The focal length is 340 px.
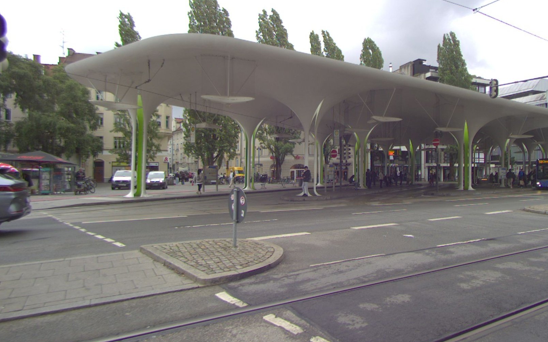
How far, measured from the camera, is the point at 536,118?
30782 mm

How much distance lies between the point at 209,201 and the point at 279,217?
7.40 metres

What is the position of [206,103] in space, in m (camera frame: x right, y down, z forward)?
(-5.23, -5.09, 26.75)

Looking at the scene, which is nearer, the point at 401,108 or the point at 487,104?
the point at 487,104

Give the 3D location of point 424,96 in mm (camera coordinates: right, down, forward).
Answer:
(12405, -5857, 26681)

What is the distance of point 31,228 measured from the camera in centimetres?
856

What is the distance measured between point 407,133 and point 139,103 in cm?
3468

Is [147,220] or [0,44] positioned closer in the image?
[0,44]

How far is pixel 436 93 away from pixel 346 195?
12.0 meters

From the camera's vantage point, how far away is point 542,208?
11106 mm

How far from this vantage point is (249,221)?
9.04 meters

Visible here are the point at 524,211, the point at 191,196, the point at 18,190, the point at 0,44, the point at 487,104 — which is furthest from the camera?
the point at 487,104

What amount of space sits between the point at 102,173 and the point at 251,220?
53.6 metres

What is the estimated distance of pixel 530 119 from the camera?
31119 mm

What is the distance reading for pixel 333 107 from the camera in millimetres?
27902

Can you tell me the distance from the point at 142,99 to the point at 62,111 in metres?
27.3

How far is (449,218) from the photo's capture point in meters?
9.49

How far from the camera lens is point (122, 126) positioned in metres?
46.7

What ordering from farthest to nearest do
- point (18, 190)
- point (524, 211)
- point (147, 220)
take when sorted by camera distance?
point (524, 211), point (147, 220), point (18, 190)

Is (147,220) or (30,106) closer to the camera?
(147,220)

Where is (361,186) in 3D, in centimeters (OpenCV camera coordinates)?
(769, 127, 2916)

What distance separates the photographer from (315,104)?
20.4 meters

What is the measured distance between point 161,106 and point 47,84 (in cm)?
1785
